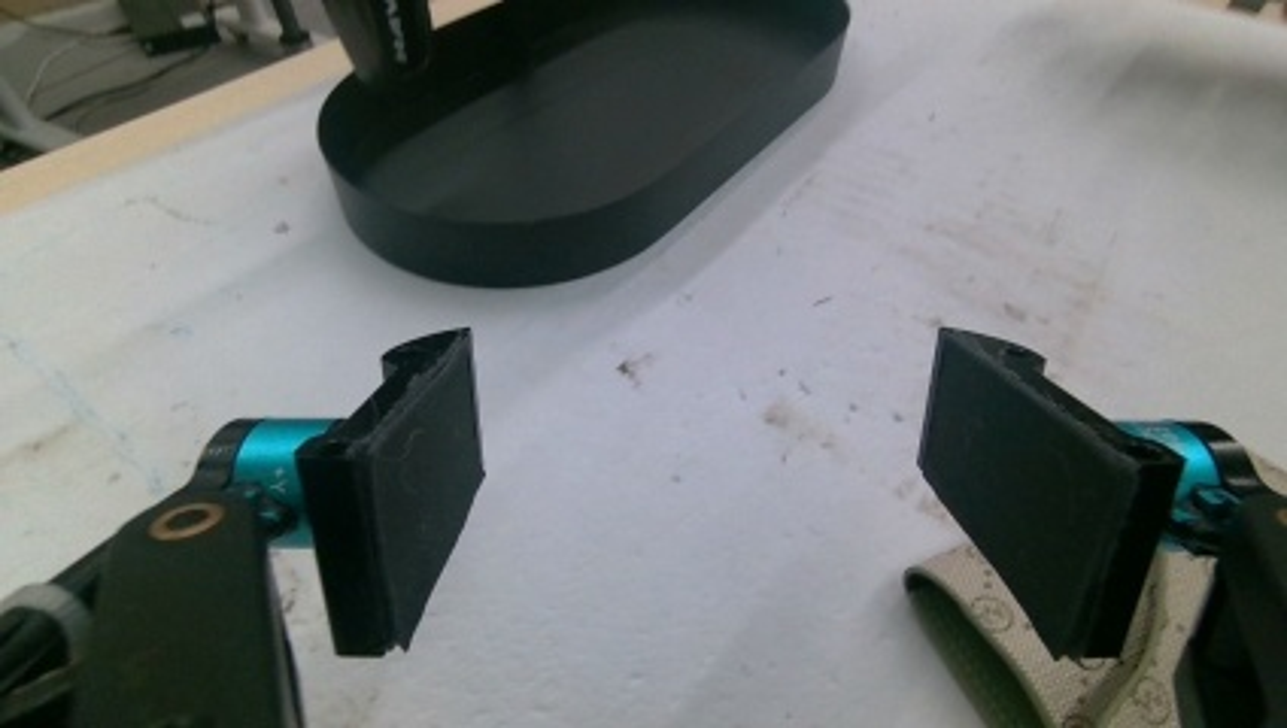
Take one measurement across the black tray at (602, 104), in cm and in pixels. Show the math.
Real size ≈ 19.1 cm
Edge pixels: (320, 142), (769, 142)
Size in pixels = 769 - 320 = 449 px
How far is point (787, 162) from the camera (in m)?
0.30
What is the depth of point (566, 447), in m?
0.20
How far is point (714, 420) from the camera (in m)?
0.21
